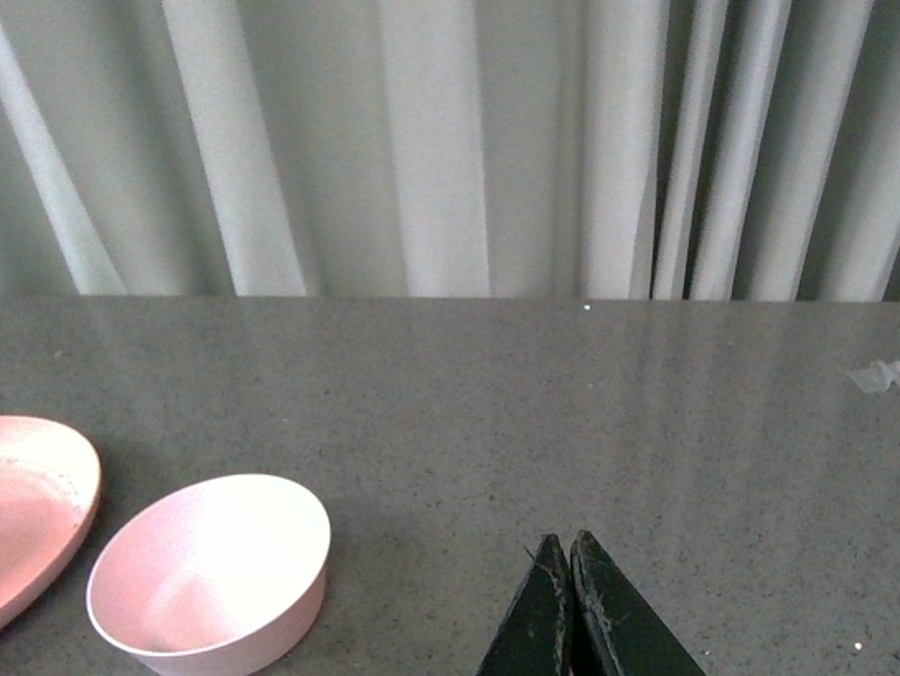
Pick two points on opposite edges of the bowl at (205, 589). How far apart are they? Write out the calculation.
Physical size: about 11.9 cm
Opposite edges: (89, 579), (323, 579)
Size in pixels = 323 - 89 = 234 px
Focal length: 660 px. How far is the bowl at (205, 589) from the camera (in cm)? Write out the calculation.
Depth = focal length * physical size / size in pixels = 660 * 11.9 / 234 = 33.6 cm
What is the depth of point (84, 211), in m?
0.66
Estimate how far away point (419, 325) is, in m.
0.65
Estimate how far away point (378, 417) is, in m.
0.51
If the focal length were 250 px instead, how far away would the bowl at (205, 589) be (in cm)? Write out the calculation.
Depth = focal length * physical size / size in pixels = 250 * 11.9 / 234 = 12.7 cm
